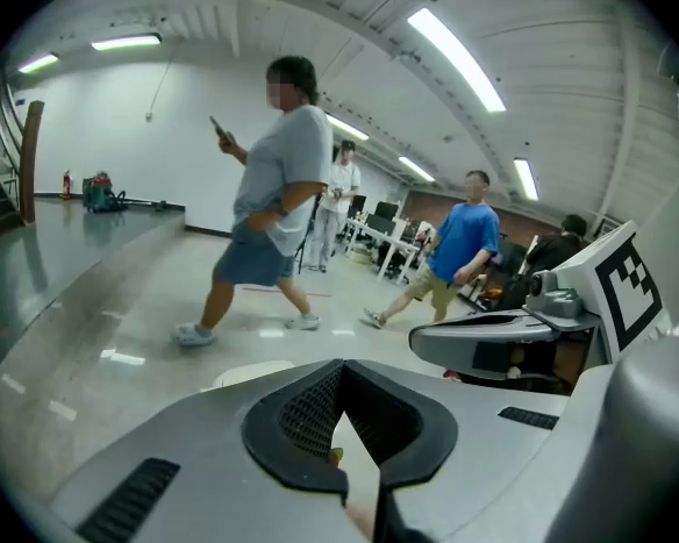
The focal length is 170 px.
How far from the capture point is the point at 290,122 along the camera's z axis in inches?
19.79

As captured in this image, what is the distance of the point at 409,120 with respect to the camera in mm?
2391

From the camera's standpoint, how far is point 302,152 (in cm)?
53.0

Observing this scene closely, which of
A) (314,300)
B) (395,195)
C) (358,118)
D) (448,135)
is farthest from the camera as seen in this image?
(395,195)

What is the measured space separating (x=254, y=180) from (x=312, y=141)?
25.2 cm

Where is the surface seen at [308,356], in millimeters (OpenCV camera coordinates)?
(-197, 543, 1045)

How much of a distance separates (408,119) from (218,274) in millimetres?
3573

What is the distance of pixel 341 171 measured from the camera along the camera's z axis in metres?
1.99

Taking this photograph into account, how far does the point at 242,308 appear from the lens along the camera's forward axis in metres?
1.21

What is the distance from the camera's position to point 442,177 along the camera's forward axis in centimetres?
425.8

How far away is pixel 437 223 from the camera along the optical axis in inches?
190.62

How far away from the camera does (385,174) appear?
201.86 inches

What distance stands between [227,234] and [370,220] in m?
2.31

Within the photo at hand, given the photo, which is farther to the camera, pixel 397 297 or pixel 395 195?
pixel 395 195

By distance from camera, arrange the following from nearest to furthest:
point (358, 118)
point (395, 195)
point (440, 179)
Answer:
point (358, 118), point (440, 179), point (395, 195)

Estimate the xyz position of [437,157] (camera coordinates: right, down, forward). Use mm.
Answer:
(2215, -2589, 3288)

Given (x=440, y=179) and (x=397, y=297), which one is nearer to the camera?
(x=397, y=297)

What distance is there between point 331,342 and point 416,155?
462.8 centimetres

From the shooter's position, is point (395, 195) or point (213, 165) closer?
point (213, 165)

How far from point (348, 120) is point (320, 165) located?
11.343 ft

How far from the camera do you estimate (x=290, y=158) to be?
541 millimetres

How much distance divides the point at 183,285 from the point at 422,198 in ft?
20.73

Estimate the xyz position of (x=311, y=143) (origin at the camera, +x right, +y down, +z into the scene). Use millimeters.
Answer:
(-97, -439, 524)
